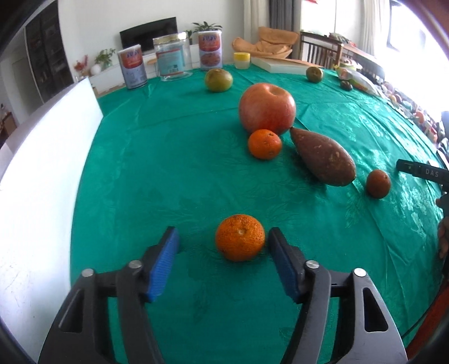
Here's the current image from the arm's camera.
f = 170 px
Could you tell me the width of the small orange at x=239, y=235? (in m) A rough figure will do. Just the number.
0.03
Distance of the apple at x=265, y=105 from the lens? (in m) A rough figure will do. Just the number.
0.16
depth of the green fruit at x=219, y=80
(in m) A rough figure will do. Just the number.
0.26
